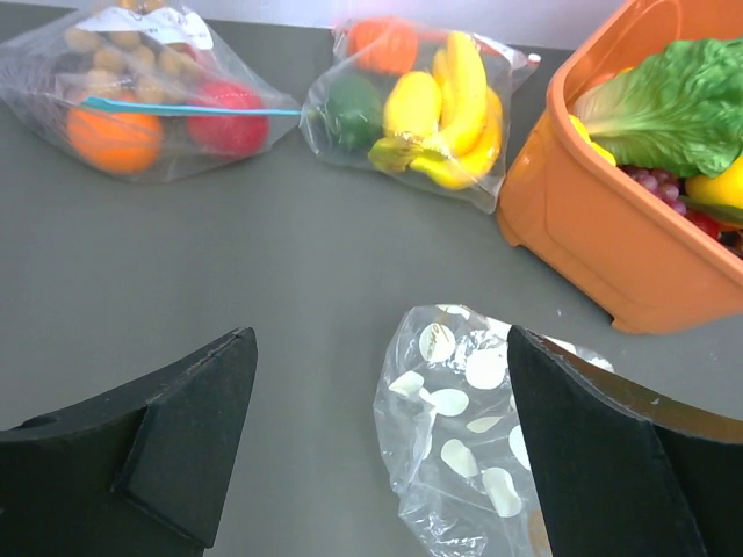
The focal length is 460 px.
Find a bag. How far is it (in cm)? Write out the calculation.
Pixel: (411, 105)
Edges: (324, 74), (507, 131)
Span in pixels = sqrt((507 - 324)^2 + (131 - 74)^2) = 192 px
True span ≈ 20.9 cm
Depth = focal length * true span / span in pixels = 460 * 20.9 / 192 = 50.1 cm
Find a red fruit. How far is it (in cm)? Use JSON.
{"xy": [225, 136], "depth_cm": 42.6}
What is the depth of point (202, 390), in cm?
10.5
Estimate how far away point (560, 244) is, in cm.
43.0
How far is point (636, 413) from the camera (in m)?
0.080
